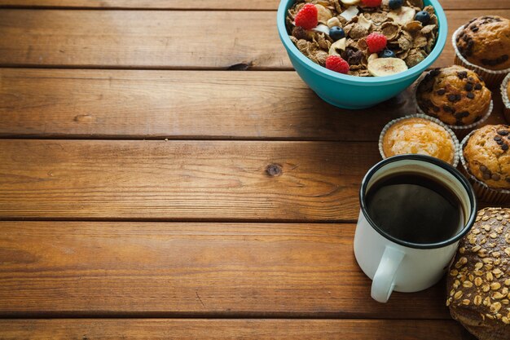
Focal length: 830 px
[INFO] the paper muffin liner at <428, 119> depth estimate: 71.8cm
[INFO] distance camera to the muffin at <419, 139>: 69.4cm
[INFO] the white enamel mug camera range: 59.0cm
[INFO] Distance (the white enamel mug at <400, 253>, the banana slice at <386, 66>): 18.6cm
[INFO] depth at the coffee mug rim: 61.6cm
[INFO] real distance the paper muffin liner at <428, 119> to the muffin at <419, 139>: 3.2cm
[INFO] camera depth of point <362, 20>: 73.4cm
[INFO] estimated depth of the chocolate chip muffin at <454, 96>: 71.6cm
